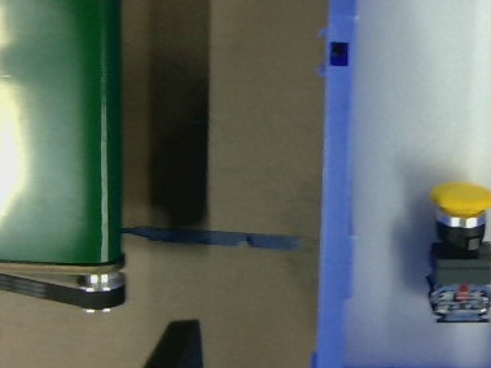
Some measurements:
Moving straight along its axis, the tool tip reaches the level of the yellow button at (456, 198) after 20 cm.
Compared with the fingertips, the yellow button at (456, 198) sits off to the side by 6 cm to the right.
